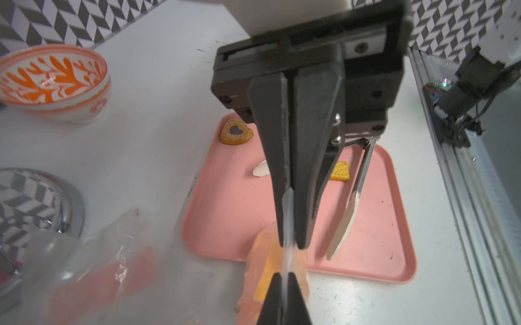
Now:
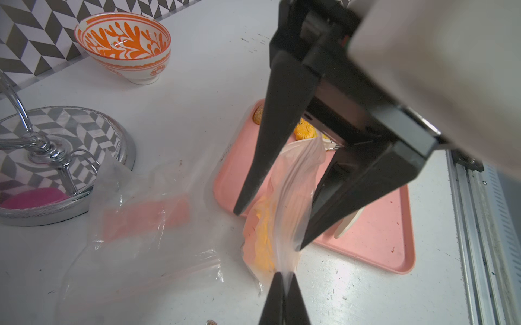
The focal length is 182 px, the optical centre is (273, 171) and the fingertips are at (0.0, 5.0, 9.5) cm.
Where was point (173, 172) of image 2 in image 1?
[129, 225]
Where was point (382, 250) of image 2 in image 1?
[381, 259]
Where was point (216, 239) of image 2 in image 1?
[193, 292]
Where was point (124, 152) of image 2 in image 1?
[68, 210]
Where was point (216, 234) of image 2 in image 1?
[192, 286]
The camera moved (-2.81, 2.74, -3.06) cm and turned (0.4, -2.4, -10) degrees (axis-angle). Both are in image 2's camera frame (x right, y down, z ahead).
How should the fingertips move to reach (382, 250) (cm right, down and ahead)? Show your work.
Match in image 1: (381, 259)
Lens distortion: small
Without the rotation = (381, 259) rotated by (-0.4, 2.4, 10) degrees = (374, 281)
Shift in y = 281 - 250 = 31 px
Pixels from centre = 281 - 171 = 110 px
Depth = (focal length * move down - pixels from centre * move ahead) / shift = (182 * 2.74 - 110 * (-3.06)) / 31 = (498.68 - (-336.6)) / 31 = 835.28 / 31 = 26.9 cm
Right of the camera: about 16.0 cm
Down from the camera: about 10.8 cm
From the fingertips = (right, down, depth) - fingertips = (16.0, 10.8, 26.9) - (0.0, 5.0, 9.5) = (16.0, 5.8, 17.4) cm
Between the fingers? no
